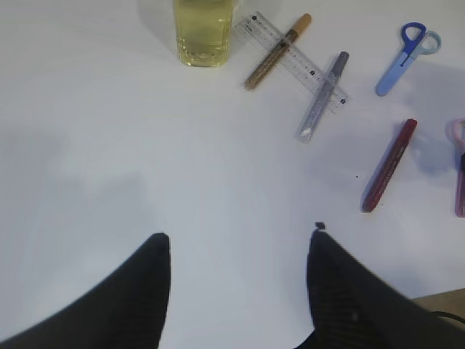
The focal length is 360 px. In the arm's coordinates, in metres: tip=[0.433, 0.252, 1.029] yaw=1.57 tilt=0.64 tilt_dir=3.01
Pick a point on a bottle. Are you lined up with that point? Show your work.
Bottle: at (202, 19)
Going straight down, the gripper lands at: (211, 259)
Error right in the picture ≈ -0.018 m
Error up in the picture ≈ 0.228 m
Picture right, in the arm's axes = (cos(yaw), sin(yaw)) = (cos(1.57), sin(1.57)) = (0.001, 1.000)
Picture up, in the arm's axes = (-sin(yaw), cos(yaw)) = (-1.000, 0.001)
Move = error right × picture right + error up × picture up = -0.018 × (0.001, 1.000) + 0.228 × (-1.000, 0.001) = (-0.228, -0.018) m
New position = tip + move = (0.433, 0.252) + (-0.228, -0.018) = (0.205, 0.234) m
Distance to move = √((-0.228)² + (-0.018)²) = 0.229 m
Lined up (within 0.02 m)? 0.229 ≥ 0.02, so no
